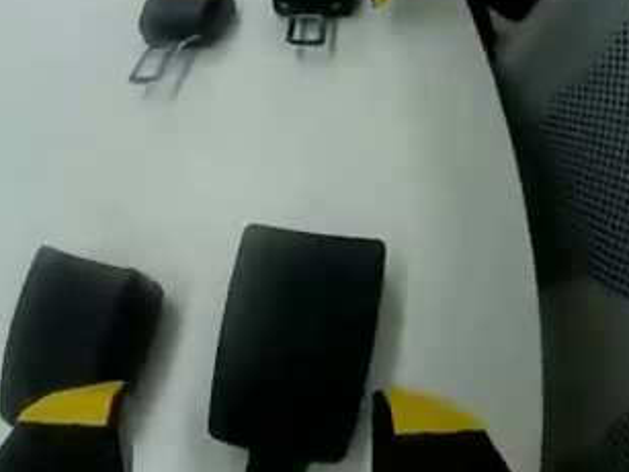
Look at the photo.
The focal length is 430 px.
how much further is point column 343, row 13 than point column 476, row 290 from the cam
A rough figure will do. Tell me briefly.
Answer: Point column 343, row 13 is farther by 3 inches.
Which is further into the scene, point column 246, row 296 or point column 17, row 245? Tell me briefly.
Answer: I'd go with point column 17, row 245.
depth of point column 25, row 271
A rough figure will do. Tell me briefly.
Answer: Roughly 7 inches.
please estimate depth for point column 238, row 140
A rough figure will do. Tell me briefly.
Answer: 8 inches, roughly.
